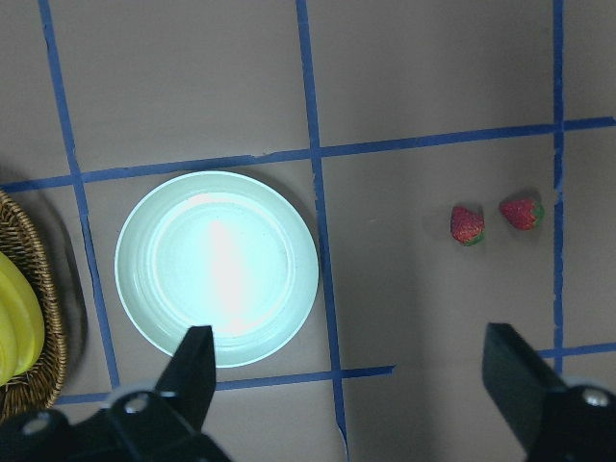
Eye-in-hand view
What lateral offset separates the small red green-capped strawberry at (x=467, y=223) from the gripper's fingertips?
A. 13 cm to the right B. 13 cm to the left
A.
